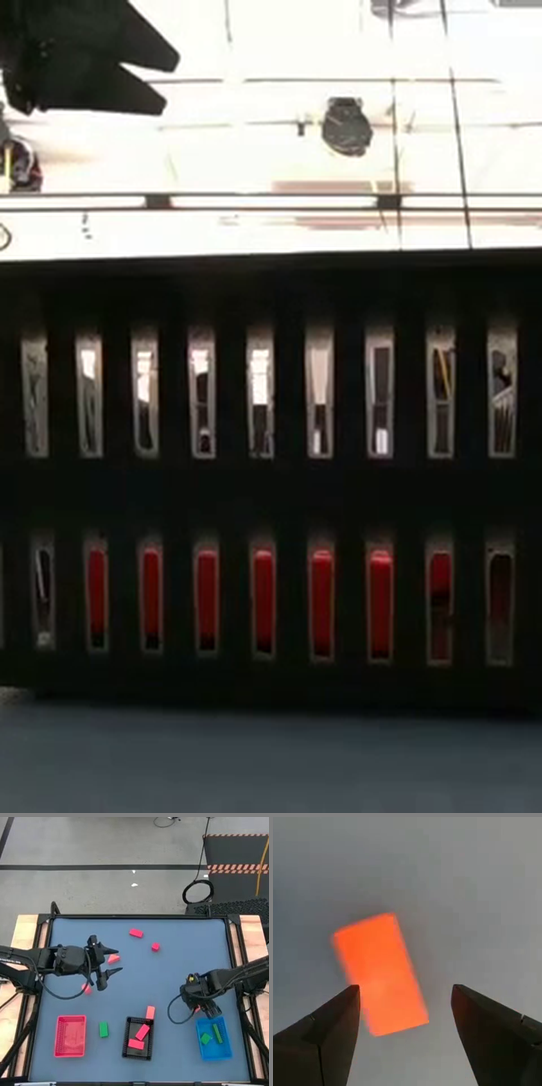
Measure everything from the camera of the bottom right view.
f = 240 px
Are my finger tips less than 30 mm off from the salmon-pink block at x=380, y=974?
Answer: yes
